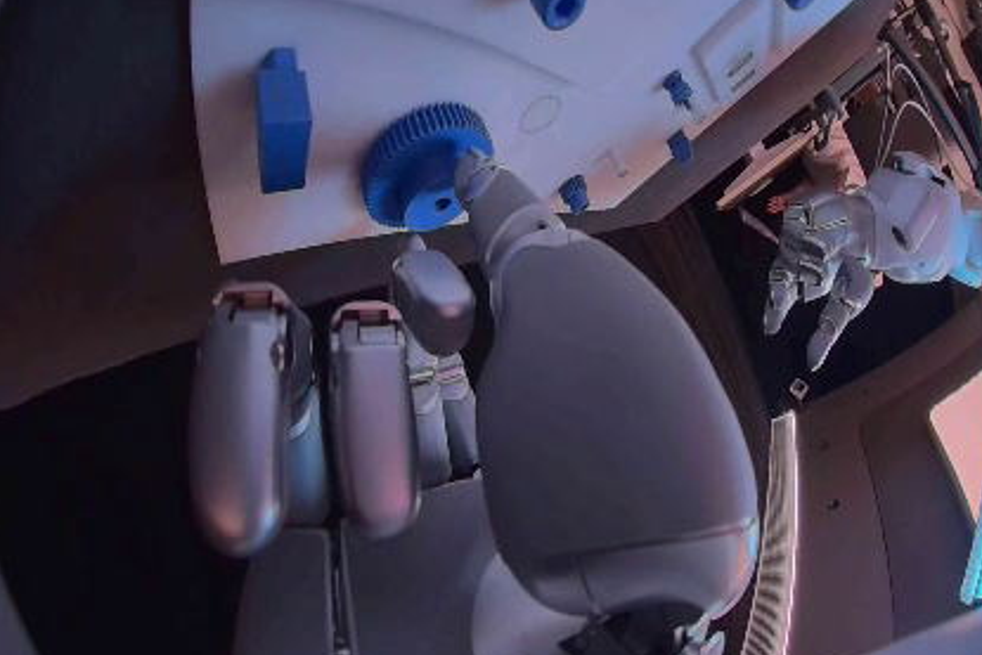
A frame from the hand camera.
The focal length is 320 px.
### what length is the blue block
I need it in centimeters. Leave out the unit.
3.2

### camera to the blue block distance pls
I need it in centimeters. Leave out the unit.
6.0

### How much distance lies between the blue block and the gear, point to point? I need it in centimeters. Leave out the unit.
6.6

